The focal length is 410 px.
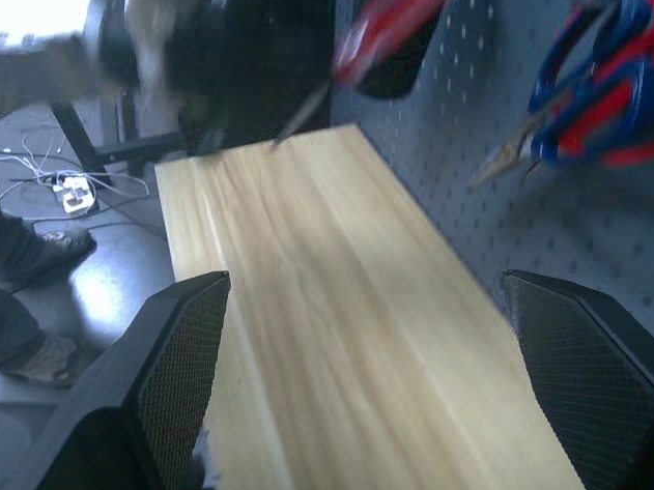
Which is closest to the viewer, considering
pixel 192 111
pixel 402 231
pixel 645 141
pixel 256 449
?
pixel 645 141

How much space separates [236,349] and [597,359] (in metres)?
0.321

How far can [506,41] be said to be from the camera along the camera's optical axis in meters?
0.290

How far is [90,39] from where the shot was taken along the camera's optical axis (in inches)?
8.18

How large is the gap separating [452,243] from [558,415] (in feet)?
1.194

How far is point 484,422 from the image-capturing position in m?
0.321

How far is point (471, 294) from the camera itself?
40.1 centimetres

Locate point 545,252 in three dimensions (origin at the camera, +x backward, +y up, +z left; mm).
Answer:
(-311, -5, -167)

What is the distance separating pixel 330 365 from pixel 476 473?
0.135 metres

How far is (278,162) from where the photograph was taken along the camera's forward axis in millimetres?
531

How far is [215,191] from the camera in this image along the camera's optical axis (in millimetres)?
489

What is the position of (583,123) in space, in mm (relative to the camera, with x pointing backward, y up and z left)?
(-190, 57, -120)

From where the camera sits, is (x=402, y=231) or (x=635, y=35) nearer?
(x=635, y=35)

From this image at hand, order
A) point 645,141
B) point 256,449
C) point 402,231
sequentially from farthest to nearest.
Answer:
point 402,231 > point 256,449 > point 645,141

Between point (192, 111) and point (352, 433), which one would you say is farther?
point (352, 433)

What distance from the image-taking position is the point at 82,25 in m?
0.208

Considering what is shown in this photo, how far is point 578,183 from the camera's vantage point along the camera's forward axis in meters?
0.267

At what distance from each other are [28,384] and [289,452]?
3.218 feet

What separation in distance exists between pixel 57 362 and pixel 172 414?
1.101m

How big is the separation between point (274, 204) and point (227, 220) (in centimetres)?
5.7

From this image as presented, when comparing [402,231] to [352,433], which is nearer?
[352,433]

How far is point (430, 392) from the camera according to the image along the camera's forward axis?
33.6 centimetres

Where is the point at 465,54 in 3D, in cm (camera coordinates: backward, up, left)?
(-33.3, 15.6, -11.3)
